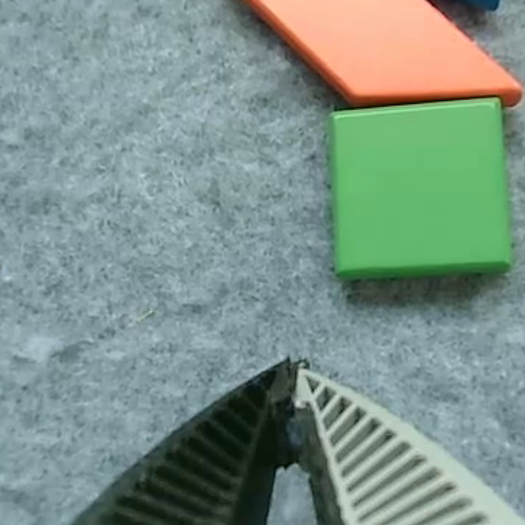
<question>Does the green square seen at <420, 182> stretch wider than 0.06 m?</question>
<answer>no</answer>
